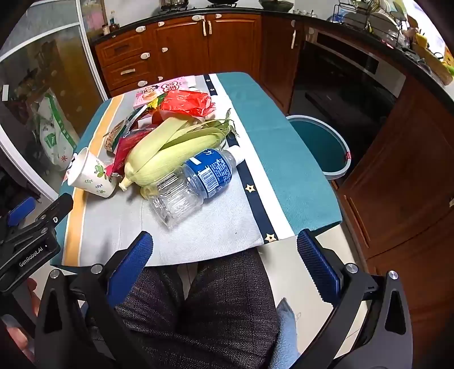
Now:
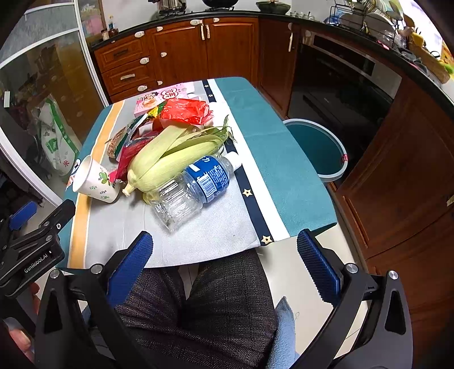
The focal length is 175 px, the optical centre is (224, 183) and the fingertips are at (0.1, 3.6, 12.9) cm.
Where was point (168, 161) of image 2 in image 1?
[167, 153]
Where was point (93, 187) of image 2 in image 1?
[89, 180]
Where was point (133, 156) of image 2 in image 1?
[131, 149]
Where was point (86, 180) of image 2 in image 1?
[81, 173]
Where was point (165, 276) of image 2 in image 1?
[163, 276]
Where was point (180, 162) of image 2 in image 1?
[179, 155]
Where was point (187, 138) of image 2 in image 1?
[187, 130]
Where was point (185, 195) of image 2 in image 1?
[185, 189]
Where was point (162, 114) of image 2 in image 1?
[162, 105]
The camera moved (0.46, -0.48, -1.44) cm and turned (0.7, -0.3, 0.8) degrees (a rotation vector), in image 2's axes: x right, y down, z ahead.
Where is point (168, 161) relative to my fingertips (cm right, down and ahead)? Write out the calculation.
Match in image 1: (167, 153)
Lens distortion: small
With the camera's turn undone = (167, 153) rotated by (-0.7, 0.3, -0.8) degrees = (168, 156)
Parallax in y = 156 - 161 = -5 px, too small to triangulate
Estimated depth ≈ 25.8 cm
Right of the camera ≈ -8.7 cm
Down from the camera ≈ -3.4 cm
Offset = (right, down, depth) - fingertips = (-8.7, -3.4, 25.8) - (0.1, 3.6, 12.9) = (-8.8, -7.0, 12.9) cm
Would the fingertips close on that exact spot? no
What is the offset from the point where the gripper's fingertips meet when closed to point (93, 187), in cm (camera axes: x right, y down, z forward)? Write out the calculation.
Match in image 1: (89, 180)
Lens distortion: too large to triangulate
Estimated depth ≈ 23.2 cm
Right of the camera ≈ -21.9 cm
Down from the camera ≈ 0.7 cm
Offset = (right, down, depth) - fingertips = (-21.9, 0.7, 23.2) - (0.1, 3.6, 12.9) = (-22.0, -2.9, 10.3) cm
Would the fingertips close on that exact spot? no
